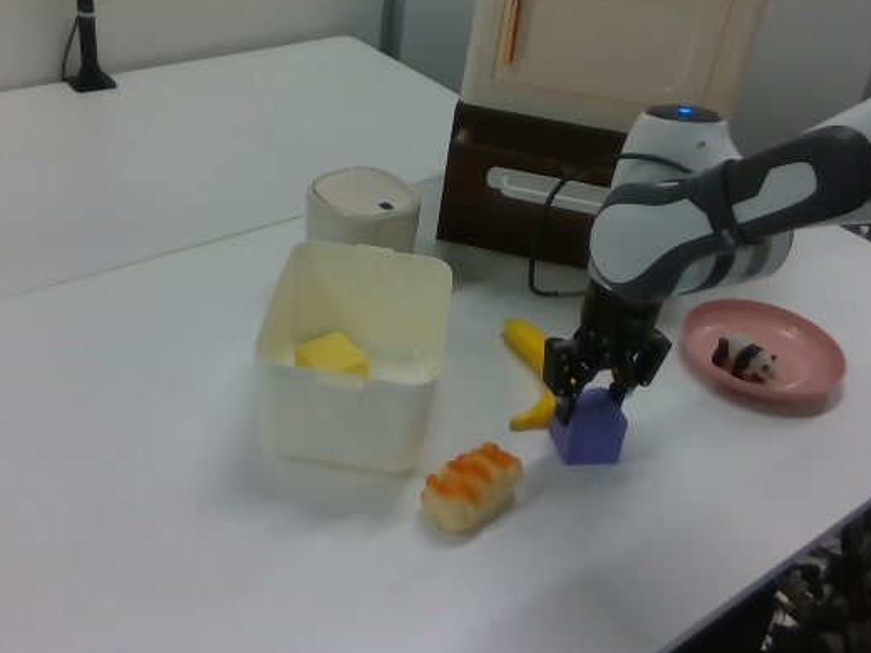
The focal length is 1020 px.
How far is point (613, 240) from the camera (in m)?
0.84
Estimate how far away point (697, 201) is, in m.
0.78
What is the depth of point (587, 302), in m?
1.03
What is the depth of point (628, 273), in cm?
83.2
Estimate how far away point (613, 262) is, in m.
0.84
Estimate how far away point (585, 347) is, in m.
1.03
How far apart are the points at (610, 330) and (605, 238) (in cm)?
18.8
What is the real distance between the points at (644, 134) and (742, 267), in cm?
15.0
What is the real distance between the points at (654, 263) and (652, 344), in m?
0.28
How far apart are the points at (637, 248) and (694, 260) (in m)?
0.04
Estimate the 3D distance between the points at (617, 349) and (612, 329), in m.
0.05
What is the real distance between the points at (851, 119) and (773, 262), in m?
0.20
